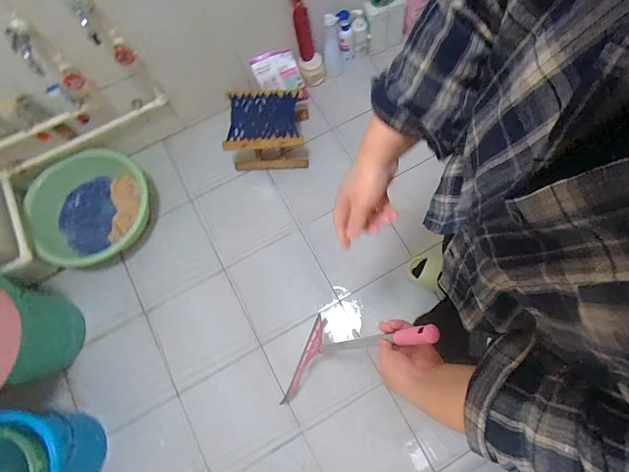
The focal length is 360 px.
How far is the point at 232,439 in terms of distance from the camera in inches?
48.35

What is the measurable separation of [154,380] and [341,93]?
1.461m

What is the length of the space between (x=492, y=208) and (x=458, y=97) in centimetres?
16.1

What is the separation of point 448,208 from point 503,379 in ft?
0.642

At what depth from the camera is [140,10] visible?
114.1cm

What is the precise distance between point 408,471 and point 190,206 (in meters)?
1.248

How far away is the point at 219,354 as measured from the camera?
132.1 cm

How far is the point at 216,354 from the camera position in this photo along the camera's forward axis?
1.324 meters

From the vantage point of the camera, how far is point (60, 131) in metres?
1.368

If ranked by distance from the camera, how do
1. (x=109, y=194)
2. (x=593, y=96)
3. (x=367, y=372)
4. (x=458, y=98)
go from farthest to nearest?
(x=109, y=194)
(x=367, y=372)
(x=458, y=98)
(x=593, y=96)

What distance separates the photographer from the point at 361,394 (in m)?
1.216

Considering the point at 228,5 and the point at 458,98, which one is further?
the point at 228,5

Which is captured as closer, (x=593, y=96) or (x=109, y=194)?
(x=593, y=96)

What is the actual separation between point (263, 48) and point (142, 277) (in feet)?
3.235

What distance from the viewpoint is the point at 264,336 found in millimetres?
1309

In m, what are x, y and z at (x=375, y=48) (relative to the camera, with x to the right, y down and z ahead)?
(0.297, -0.888, 1.709)

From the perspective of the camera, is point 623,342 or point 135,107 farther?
point 135,107

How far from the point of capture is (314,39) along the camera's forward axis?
4.993ft

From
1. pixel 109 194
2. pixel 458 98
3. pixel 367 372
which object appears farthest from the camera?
pixel 109 194

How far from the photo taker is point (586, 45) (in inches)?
7.85

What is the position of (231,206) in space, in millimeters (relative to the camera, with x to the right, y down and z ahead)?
(-318, -118, 1487)

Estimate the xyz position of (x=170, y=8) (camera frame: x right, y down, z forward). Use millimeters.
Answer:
(-437, -705, 1189)

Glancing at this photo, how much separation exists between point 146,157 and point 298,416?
1160 millimetres
